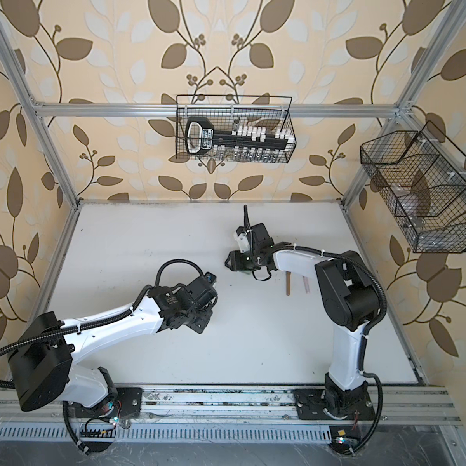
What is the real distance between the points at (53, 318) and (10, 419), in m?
0.504
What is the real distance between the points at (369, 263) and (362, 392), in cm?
57.7
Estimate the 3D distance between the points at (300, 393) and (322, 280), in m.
0.397
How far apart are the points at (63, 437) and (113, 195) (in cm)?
85.4
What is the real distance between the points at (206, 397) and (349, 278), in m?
0.481
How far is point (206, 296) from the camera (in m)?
0.633
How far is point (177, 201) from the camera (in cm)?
124.2
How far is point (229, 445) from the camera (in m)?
0.694
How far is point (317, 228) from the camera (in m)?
1.116
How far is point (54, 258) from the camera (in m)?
1.109
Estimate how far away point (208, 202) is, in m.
1.259
